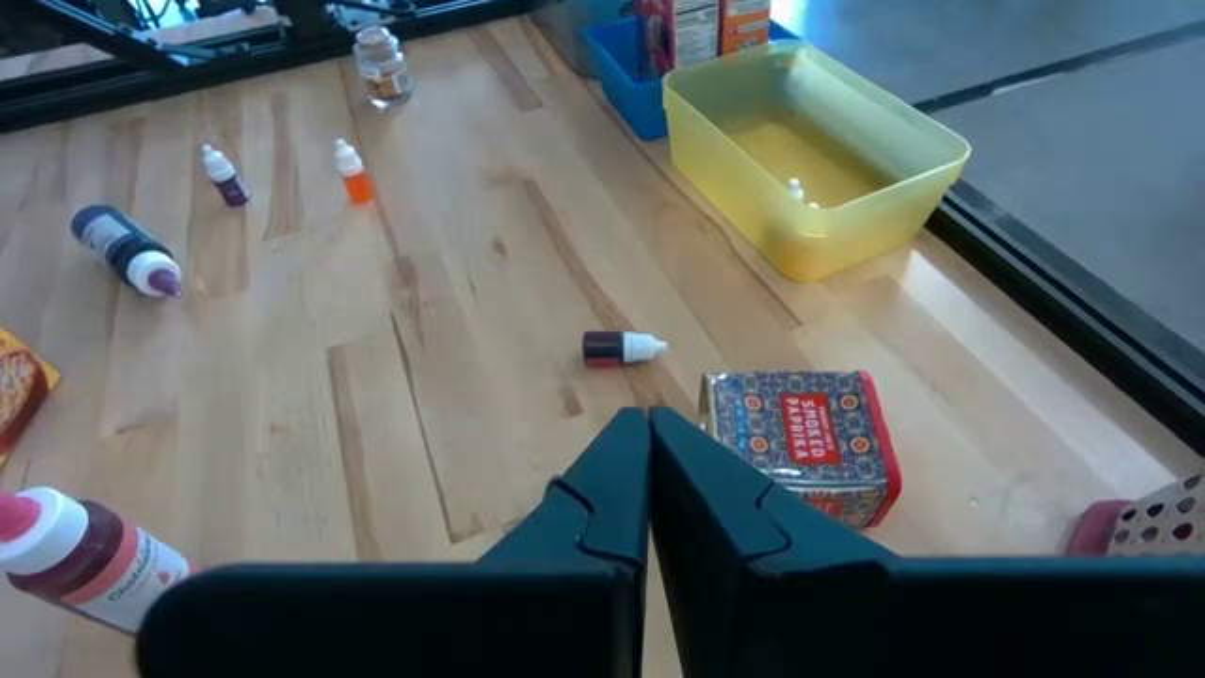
Photographed from the same distance, which would take up more pixels in the image, the yellow tray @ (780, 119) or the small dark bottle @ (123, 245)?
the yellow tray
If a gripper carried one of them right in front of its camera, which would leave more of the scene visible, the small dark bottle @ (123, 245) or the yellow tray @ (780, 119)?
the small dark bottle
